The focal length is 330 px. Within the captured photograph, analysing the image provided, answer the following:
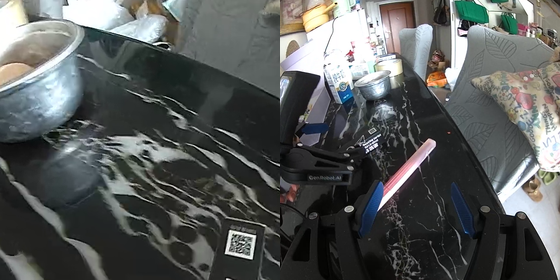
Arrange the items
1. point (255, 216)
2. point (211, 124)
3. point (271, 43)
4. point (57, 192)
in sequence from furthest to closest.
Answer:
point (271, 43), point (211, 124), point (57, 192), point (255, 216)

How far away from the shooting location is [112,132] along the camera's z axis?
0.680ft

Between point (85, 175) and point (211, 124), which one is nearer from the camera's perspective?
point (85, 175)

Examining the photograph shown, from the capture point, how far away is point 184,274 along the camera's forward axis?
0.132 m

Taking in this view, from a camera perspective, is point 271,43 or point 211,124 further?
point 271,43

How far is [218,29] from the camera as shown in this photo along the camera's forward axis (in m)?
0.407

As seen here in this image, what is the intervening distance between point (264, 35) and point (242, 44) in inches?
1.23

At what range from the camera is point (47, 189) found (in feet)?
0.578

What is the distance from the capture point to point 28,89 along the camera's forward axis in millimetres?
172

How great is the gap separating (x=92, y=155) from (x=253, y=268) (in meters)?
0.118

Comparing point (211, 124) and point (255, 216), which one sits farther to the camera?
point (211, 124)

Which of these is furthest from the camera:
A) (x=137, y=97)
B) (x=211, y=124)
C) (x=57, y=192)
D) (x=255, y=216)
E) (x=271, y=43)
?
(x=271, y=43)

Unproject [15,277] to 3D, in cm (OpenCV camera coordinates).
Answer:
(-6.0, 6.4, 13.6)

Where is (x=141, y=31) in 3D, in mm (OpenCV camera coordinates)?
(15, -586, 1676)

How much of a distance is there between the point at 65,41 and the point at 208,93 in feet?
0.348

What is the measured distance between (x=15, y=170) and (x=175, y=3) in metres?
1.648

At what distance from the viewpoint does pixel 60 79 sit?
0.185 meters

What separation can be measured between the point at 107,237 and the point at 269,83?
1.008 ft

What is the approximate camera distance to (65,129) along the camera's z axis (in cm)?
21.5

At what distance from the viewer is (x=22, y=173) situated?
0.188 m

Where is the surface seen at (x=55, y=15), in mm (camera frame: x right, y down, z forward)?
(-125, -203, 477)

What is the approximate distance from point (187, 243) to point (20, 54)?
180mm

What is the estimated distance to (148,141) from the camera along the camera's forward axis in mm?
198
